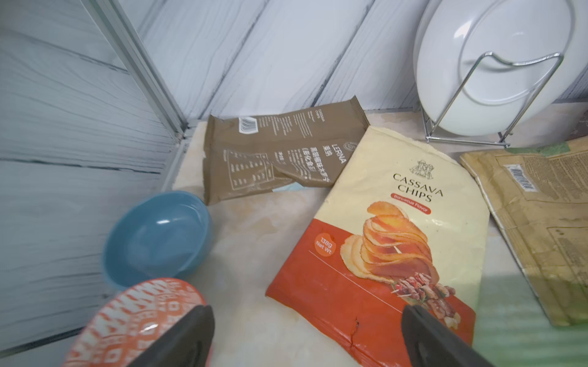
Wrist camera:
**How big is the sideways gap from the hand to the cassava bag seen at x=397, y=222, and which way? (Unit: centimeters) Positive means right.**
11.4

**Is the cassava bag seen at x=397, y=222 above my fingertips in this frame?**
yes

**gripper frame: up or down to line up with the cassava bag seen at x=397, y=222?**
down

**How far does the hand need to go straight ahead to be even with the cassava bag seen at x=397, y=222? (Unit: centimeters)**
13.8

